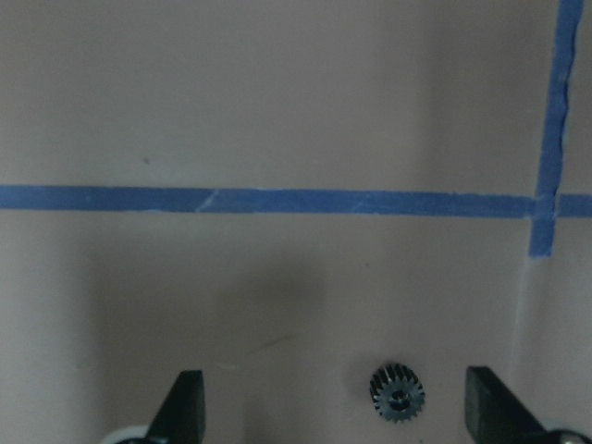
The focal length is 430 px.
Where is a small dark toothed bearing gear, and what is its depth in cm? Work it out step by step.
Pixel: (398, 393)
Endpoints: (389, 364), (405, 419)
Size in the image = √((405 − 389)² + (419 − 364)²) = 57 px
Real size ≈ 2.5 cm
Depth = focal length × real size / size in the image = 430 × 2.5 / 57 = 18.9 cm
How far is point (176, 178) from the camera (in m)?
0.169
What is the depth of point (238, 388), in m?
0.184
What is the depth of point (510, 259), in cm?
18.1
